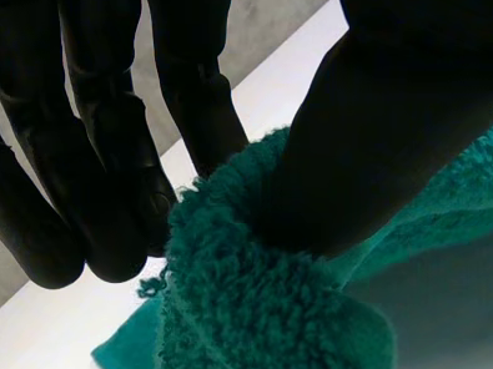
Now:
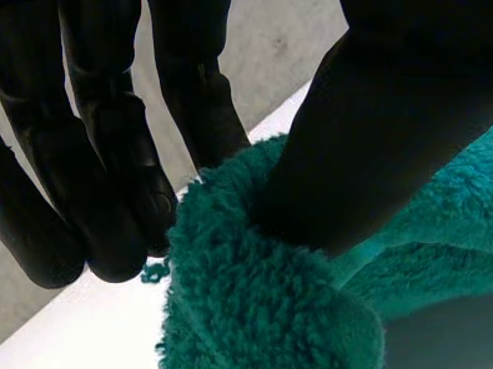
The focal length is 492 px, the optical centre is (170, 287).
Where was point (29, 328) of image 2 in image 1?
[10, 306]
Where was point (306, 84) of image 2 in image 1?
[278, 47]
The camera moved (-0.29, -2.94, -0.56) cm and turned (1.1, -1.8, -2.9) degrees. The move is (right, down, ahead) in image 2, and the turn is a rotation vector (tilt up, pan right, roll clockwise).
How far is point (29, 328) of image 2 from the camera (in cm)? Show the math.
Same point in image 1: (10, 306)
Lens distortion: small
With the camera's turn undone = (10, 306) rotated by (-1.1, 1.8, 2.9) degrees = (26, 308)
Parallax in y = 308 - 328 = -20 px
Pixels from centre = 308 - 287 = 21 px
Depth = (focal length * move down - pixels from centre * move ahead) / parallax = (492 * (-2.94) - 21 * (-0.56)) / (-20) = (-1446.48 - (-11.76)) / (-20) = -1434.72 / (-20) = 71.7 cm
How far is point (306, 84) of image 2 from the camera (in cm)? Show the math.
Same point in image 1: (278, 47)
Lens distortion: small
With the camera's turn undone = (278, 47) rotated by (-1.1, 1.8, 2.9) degrees = (305, 63)
Parallax in y = 63 - 84 = -21 px
Pixels from centre = 63 - 287 = -224 px
Depth = (focal length * move down - pixels from centre * move ahead) / parallax = (492 * (-2.94) - (-224) * (-0.56)) / (-21) = (-1446.48 - 125.44) / (-21) = -1571.92 / (-21) = 74.9 cm
